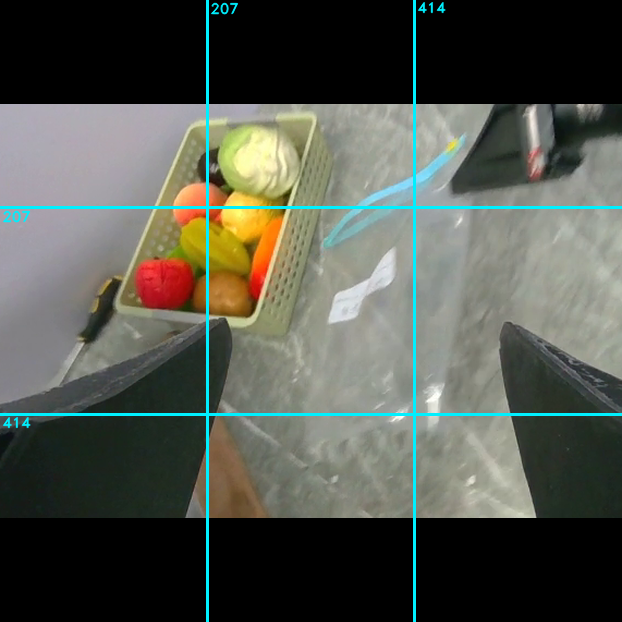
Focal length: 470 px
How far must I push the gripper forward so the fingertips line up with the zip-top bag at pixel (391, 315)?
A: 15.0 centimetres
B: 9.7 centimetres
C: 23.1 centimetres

C

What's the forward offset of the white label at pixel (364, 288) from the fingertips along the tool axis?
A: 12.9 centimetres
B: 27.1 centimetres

B

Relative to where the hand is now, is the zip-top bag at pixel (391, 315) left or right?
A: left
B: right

B

